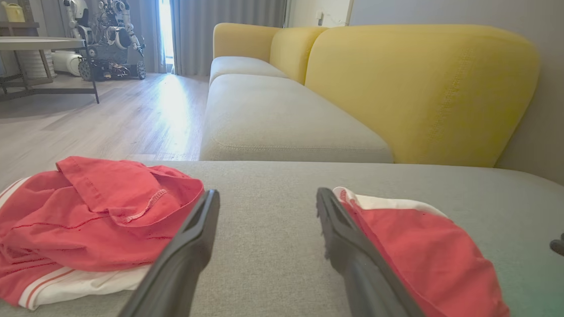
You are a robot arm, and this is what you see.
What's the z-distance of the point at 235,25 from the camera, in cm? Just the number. 271.0
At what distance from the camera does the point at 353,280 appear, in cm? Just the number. 7.0
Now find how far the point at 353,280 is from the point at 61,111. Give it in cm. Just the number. 226.0
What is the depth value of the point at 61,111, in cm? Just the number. 163.5
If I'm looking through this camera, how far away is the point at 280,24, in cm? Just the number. 356.6
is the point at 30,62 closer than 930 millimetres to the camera no
